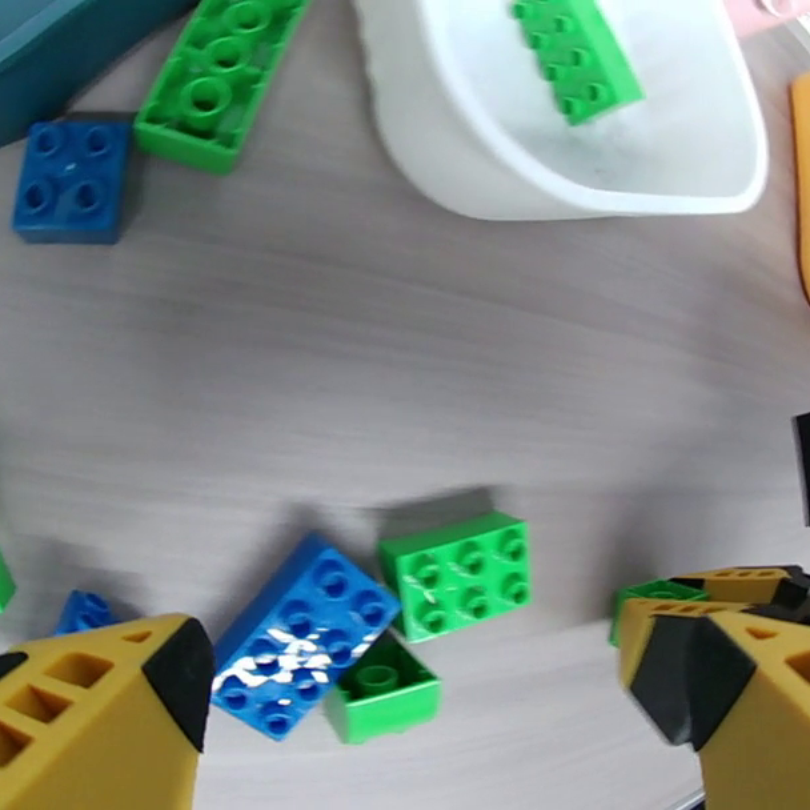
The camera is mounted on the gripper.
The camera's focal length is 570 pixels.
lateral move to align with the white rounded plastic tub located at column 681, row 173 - right: 11 cm
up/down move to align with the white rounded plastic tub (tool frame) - up: 7 cm
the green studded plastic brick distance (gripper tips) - 8 cm
